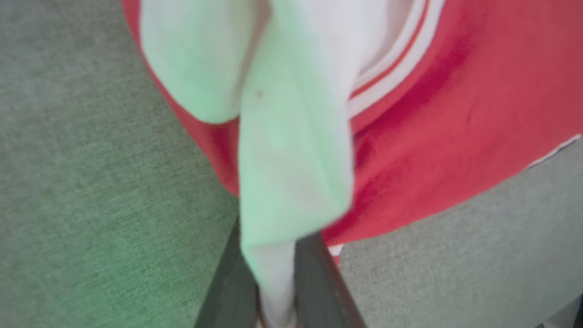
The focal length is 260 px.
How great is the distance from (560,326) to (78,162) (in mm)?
301

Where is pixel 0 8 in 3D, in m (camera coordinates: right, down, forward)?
(-0.078, -0.042, 0.060)

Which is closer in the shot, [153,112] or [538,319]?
[153,112]

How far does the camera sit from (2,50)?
0.203ft

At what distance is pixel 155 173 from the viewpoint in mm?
82

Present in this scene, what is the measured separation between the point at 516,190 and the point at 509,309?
0.268ft

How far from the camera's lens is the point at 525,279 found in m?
0.152

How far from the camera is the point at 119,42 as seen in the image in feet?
0.232

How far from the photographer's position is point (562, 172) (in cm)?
13.4

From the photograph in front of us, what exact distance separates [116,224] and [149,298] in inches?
1.19

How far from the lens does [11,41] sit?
0.203 feet

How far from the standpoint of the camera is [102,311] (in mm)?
86

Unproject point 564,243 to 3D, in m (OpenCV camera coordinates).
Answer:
(0.156, 0.046, 0.152)

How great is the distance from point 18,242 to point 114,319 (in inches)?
1.58

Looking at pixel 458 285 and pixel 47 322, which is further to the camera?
pixel 458 285

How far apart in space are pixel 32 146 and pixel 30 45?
2.8 centimetres

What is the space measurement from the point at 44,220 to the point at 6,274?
2.2 centimetres

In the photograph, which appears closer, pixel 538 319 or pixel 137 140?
pixel 137 140

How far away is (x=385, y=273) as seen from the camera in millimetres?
121

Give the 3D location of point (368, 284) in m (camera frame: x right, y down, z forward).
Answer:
(0.034, 0.054, 0.121)

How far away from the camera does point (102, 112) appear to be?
7.3cm
